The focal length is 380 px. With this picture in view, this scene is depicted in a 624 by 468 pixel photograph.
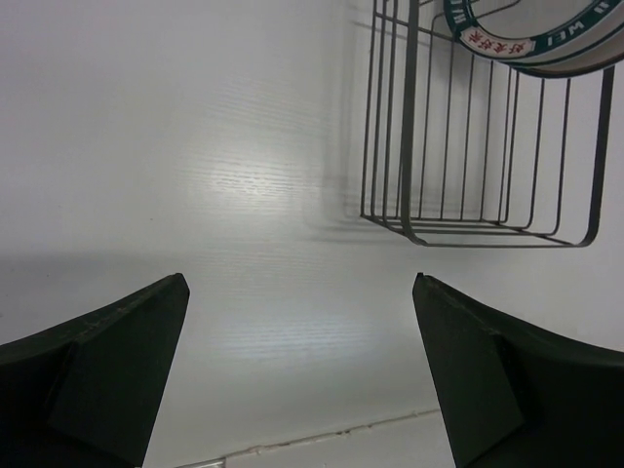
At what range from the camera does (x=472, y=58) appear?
42.2 centimetres

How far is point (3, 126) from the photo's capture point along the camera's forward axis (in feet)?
0.868

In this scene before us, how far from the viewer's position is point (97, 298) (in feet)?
0.976

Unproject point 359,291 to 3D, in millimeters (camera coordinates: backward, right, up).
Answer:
(-398, 45, -59)

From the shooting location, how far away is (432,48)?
410mm

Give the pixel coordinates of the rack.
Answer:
(468,156)

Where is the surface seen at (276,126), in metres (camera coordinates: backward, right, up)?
(-0.345, -0.035, 0.098)

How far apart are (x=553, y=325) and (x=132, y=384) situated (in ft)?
1.947

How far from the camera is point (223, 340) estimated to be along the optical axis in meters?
0.342

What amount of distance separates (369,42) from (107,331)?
37.4 centimetres

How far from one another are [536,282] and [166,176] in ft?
1.590

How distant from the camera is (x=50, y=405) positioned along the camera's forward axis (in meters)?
0.072

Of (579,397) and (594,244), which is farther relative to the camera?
(594,244)

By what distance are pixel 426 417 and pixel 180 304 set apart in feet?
1.341

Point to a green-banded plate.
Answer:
(530, 36)

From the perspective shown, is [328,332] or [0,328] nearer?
[0,328]

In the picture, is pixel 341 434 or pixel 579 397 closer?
pixel 579 397

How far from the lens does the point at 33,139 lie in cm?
27.2

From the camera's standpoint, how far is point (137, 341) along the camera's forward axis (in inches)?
4.17
